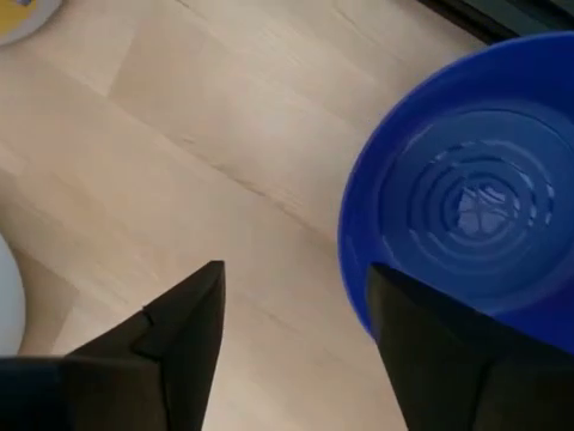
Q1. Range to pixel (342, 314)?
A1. Roughly 18.9 centimeters

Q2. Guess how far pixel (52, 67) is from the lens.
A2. Roughly 17.3 centimeters

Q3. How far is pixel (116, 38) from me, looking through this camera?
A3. Roughly 16.9 centimeters

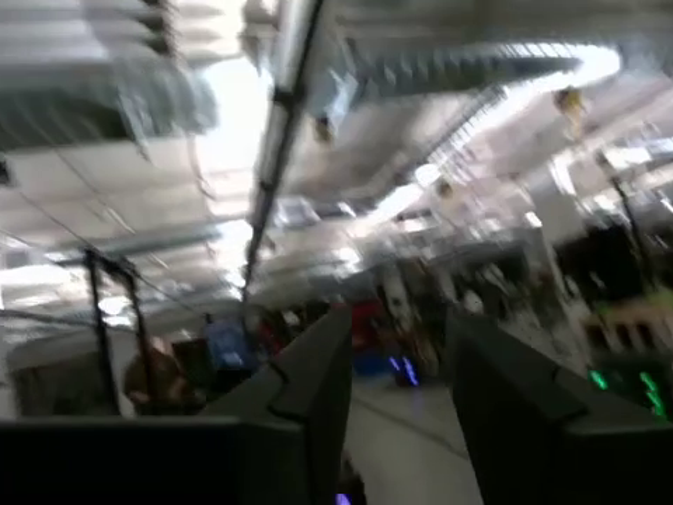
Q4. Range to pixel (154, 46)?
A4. Roughly 190.5 centimeters

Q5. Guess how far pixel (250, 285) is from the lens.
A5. Roughly 510.1 centimeters

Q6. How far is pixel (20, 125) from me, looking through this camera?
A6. Roughly 210.7 centimeters

